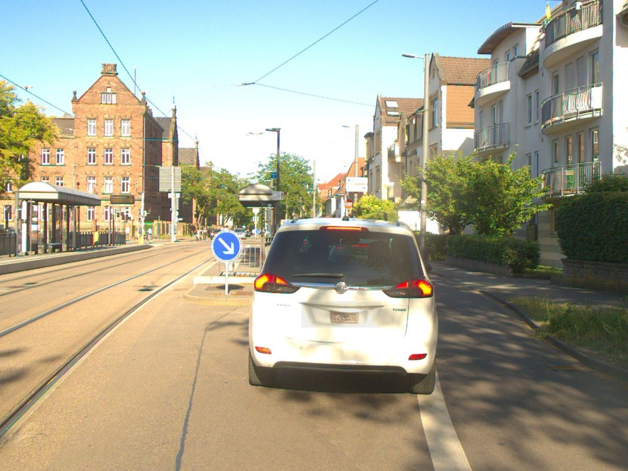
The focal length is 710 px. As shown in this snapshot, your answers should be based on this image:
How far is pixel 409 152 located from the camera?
6304cm

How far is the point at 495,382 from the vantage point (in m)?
7.52

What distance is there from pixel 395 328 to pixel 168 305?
858cm

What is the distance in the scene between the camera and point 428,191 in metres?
35.0

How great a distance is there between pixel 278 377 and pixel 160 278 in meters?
16.1

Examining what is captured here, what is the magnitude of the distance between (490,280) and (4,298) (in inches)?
554

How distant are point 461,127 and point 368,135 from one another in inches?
1021

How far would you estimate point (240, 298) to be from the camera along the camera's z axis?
1466 cm

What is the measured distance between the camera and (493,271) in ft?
82.3

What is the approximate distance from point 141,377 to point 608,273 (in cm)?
1313

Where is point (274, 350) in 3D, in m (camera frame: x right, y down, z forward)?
(-0.35, 0.98, 6.30)

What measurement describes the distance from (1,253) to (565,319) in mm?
24433

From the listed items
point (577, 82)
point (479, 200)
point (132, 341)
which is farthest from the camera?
point (479, 200)

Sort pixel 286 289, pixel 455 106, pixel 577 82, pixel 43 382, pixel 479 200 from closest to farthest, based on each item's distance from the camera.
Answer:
pixel 286 289, pixel 43 382, pixel 577 82, pixel 479 200, pixel 455 106

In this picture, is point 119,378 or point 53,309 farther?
point 53,309

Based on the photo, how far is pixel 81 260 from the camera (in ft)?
106

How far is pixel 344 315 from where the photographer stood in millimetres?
6277

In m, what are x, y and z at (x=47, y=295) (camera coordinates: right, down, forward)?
(-6.13, 1.31, 16.20)

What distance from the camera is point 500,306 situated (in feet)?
50.2

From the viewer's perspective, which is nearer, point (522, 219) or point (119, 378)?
point (119, 378)

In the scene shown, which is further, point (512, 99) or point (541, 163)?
point (512, 99)

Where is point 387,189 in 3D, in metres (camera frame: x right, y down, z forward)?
(6.96, -4.14, 67.03)

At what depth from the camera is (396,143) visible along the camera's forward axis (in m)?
63.8
